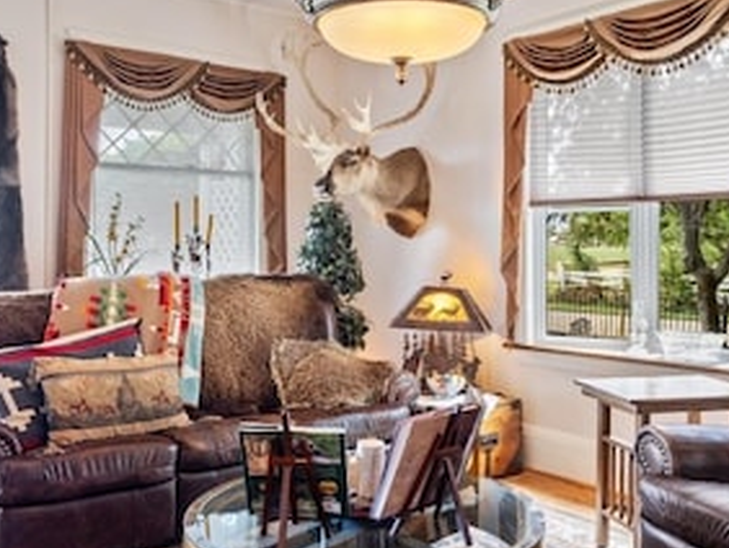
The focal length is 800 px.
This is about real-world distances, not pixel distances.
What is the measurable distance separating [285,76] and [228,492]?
12.4 ft

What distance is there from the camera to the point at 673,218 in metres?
4.21

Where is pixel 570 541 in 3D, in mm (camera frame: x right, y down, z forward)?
(901, 1166, 3528)

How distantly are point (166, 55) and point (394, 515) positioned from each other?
3893mm

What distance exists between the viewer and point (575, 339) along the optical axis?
4.67 m

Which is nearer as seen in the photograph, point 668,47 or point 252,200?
point 668,47

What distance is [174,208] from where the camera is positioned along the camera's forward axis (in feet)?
18.0

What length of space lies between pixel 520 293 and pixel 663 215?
962 millimetres

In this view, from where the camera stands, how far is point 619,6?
423 cm

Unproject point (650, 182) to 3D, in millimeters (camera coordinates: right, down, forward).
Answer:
(1524, -493, 4241)

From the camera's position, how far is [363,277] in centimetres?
573

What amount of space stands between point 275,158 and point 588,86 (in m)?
2.30

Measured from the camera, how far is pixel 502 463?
4.62 meters

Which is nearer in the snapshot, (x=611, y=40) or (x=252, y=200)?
(x=611, y=40)

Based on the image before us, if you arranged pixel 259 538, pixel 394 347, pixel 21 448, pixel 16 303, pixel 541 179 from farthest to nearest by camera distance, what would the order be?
pixel 394 347 > pixel 541 179 > pixel 16 303 > pixel 21 448 > pixel 259 538

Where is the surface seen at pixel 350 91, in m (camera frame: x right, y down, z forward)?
(-0.10, -1.39, 6.08)

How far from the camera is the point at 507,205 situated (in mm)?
4788

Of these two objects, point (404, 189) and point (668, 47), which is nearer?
point (668, 47)

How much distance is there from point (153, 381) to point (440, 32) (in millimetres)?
1962

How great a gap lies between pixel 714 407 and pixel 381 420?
4.71 feet

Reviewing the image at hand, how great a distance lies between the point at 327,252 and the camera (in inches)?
211

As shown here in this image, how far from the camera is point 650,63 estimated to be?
13.3ft

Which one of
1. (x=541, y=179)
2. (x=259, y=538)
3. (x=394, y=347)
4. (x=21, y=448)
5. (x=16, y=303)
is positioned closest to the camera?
(x=259, y=538)
